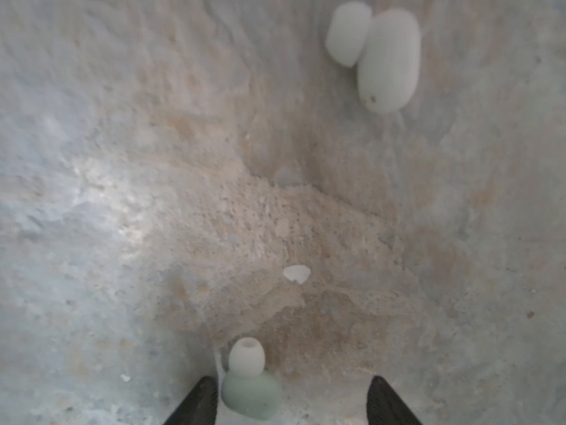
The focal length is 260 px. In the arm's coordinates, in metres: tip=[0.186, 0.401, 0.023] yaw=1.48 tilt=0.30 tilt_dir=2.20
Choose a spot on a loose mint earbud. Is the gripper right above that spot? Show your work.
Loose mint earbud: pixel (250, 390)
Spot straight below the gripper: (285, 372)
Gap right in the picture: about -0.014 m
Gap up in the picture: about 0.001 m
Picture right, in the arm's axes = (cos(yaw), sin(yaw)) = (cos(1.48), sin(1.48)) = (0.091, 0.996)
Picture up, in the arm's axes = (-sin(yaw), cos(yaw)) = (-0.996, 0.091)
Move = gap right * picture right + gap up * picture up = -0.014 * (0.091, 0.996) + 0.001 * (-0.996, 0.091) = (-0.002, -0.014) m
New position = tip + move = (0.186, 0.401) + (-0.002, -0.014) = (0.184, 0.387) m
Distance to move = sqrt((-0.002)^2 + (-0.014)^2) = 0.014 m
Lined up (within 0.02 m)? 0.014 < 0.02, so yes
